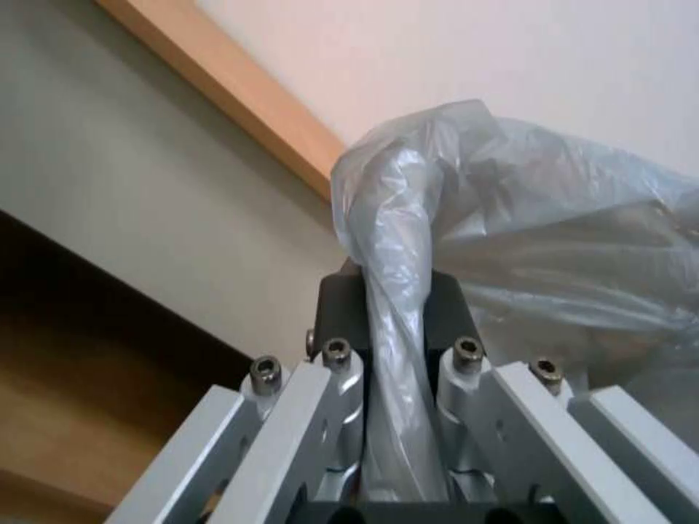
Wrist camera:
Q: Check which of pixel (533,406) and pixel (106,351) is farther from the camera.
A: Pixel (106,351).
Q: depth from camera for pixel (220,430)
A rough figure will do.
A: Around 8 cm.
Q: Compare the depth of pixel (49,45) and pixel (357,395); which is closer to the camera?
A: Pixel (357,395).
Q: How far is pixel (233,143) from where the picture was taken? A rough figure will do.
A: Around 26 cm.
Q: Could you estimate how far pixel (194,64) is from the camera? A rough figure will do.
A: Around 23 cm.
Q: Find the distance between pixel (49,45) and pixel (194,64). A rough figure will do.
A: Around 9 cm.
